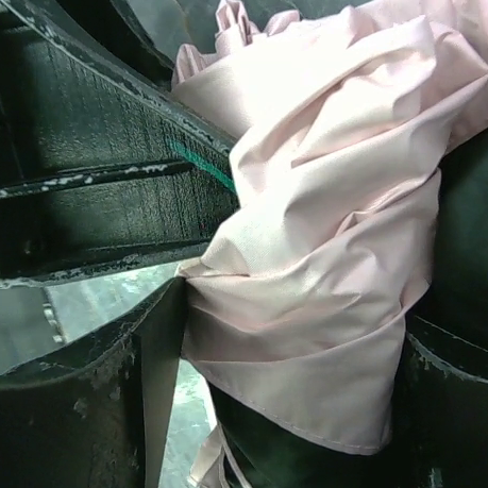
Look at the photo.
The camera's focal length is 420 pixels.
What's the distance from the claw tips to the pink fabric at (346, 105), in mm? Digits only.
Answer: 79
